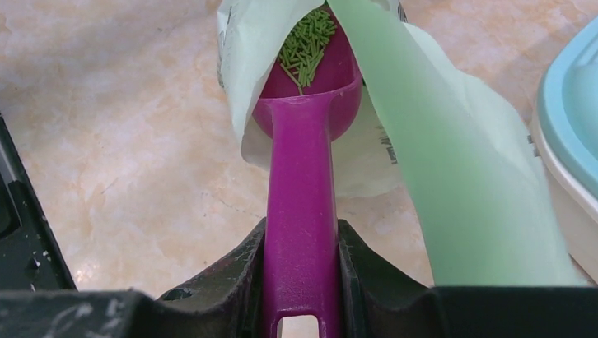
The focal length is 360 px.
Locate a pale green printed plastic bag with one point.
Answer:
(454, 166)

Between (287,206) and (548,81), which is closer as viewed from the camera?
(287,206)

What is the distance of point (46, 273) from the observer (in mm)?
308

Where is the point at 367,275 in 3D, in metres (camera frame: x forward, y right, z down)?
(0.085, 0.017, 0.026)

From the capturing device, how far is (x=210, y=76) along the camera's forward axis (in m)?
0.39

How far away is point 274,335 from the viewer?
92mm

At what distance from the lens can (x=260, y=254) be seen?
0.11 m

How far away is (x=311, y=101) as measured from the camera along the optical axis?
0.15m

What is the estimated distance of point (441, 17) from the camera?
1.406 feet

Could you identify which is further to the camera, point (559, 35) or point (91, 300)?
point (559, 35)

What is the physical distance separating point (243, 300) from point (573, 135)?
0.871 ft

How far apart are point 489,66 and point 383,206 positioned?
0.716ft

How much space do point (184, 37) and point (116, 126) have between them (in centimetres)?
13.0

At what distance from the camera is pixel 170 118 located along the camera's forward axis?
372 mm

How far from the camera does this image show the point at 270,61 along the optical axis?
0.15 m

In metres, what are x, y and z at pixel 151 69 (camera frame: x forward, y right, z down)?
(0.399, -0.161, -0.109)

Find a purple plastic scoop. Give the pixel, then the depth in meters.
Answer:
(301, 191), 0.120 meters

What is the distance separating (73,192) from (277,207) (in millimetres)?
302

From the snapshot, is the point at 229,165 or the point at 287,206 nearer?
the point at 287,206
